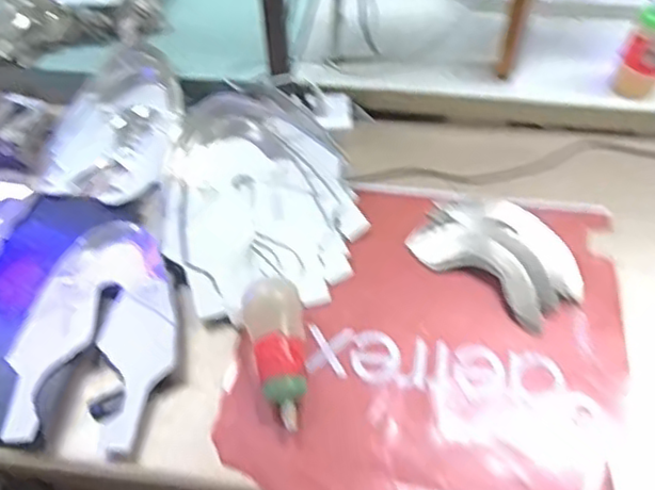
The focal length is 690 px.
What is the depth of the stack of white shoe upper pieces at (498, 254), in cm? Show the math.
Edges: (433, 209), (581, 303)
Actual size: about 21.1 cm
Size in pixels = sqrt((581 - 433)^2 + (303 - 209)^2) = 175 px
Depth = focal length * actual size / size in pixels = 690 * 21.1 / 175 = 83.2 cm
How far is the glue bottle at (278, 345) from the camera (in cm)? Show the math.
Edges: (275, 277), (290, 431)
Actual size: about 16.4 cm
Size in pixels = sqrt((290 - 275)^2 + (431 - 277)^2) = 155 px
Depth = focal length * actual size / size in pixels = 690 * 16.4 / 155 = 73.0 cm
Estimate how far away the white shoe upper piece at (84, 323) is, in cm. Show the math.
Edges: (133, 222), (20, 445)
Actual size: about 27.8 cm
Size in pixels = sqrt((133 - 20)^2 + (445 - 222)^2) = 250 px
Depth = focal length * actual size / size in pixels = 690 * 27.8 / 250 = 76.7 cm
